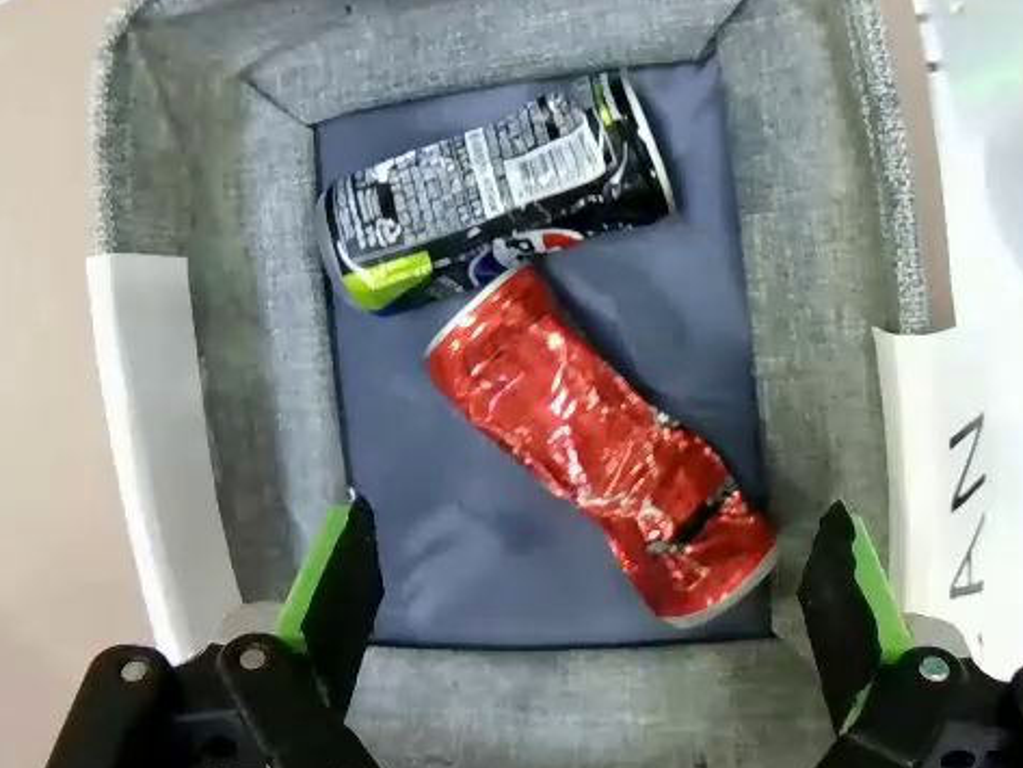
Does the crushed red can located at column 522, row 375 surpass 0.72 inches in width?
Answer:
yes
